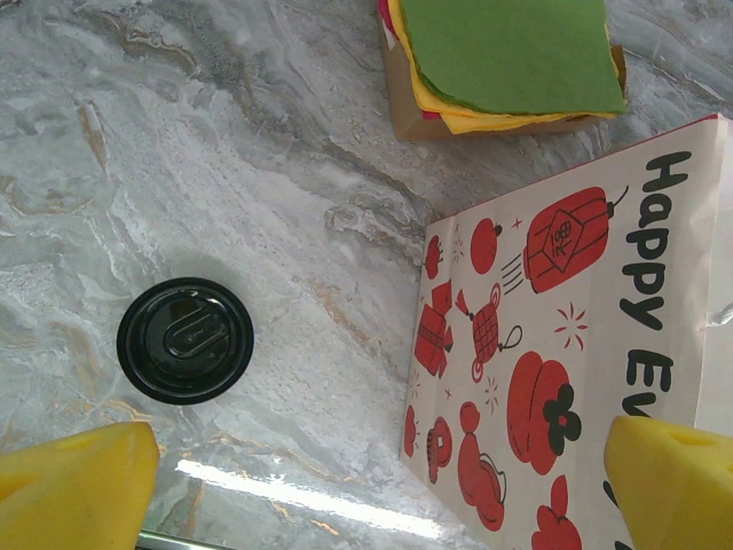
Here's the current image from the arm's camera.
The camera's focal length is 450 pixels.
Prompt: How far does the hand need to go straight ahead to be even with the bag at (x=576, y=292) (centimetres)? Round it.
Response: 11

Prompt: fingers to the black lid how far
[centimetres] Round it.
Response: 28

Prompt: For alignment with the bag, would you move the gripper left or right?
Response: right

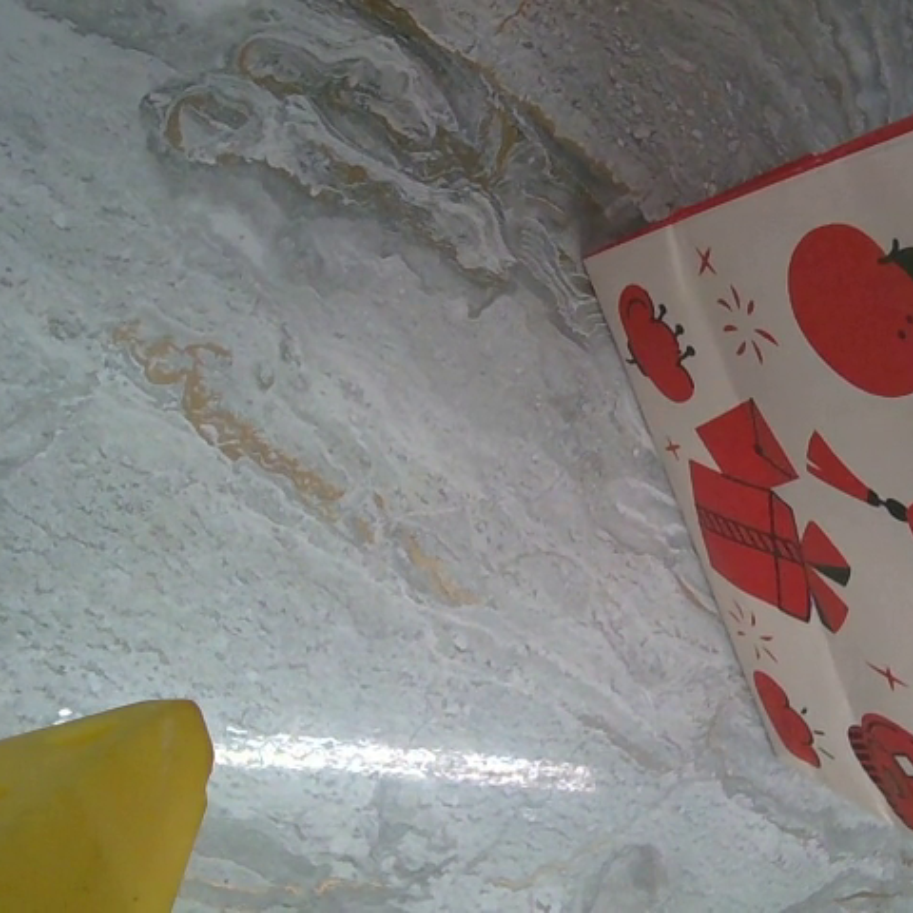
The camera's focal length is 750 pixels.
Prompt: How far does the hand need to go straight ahead to be even with the paper bag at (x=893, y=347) (centimetres)? Round it.
Response: 8

Prompt: For alignment with the paper bag, would you move the gripper left or right?
Response: right

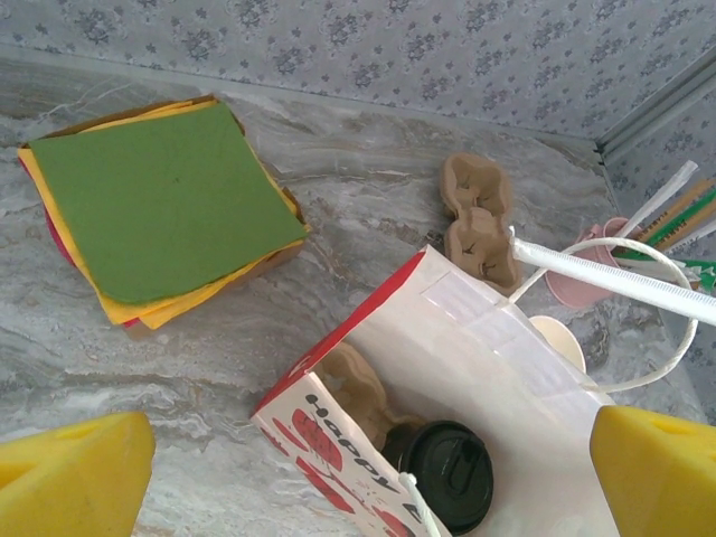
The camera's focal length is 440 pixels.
Prompt: How far does the hand need to go straight ahead to be even with the bag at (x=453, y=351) (centimetres)? Round it.
Response: 22

Prompt: For alignment with the black-lidded cup, would you move the gripper left or right?
Response: right

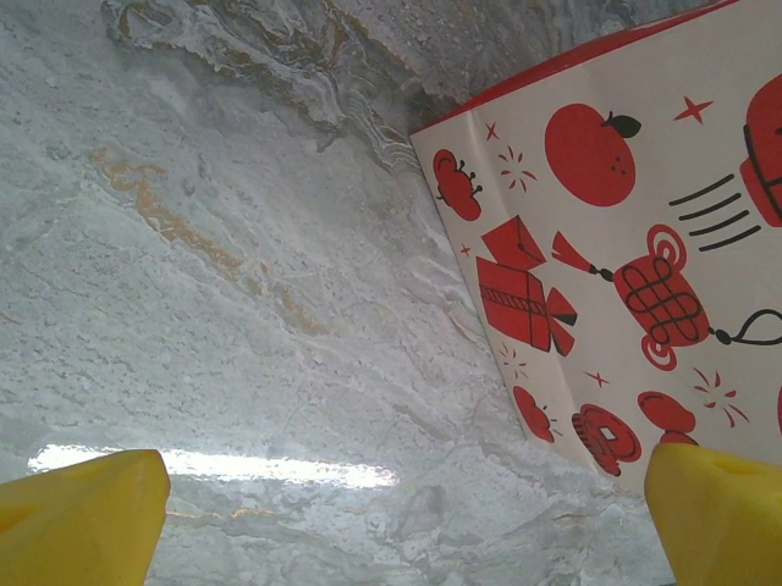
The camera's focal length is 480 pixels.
Prompt: How far does the hand need to go straight ahead to be even with the paper bag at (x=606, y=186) (centimetres)? Round it.
Response: 10

Prompt: For alignment with the paper bag, would you move the gripper left or right?
Response: right

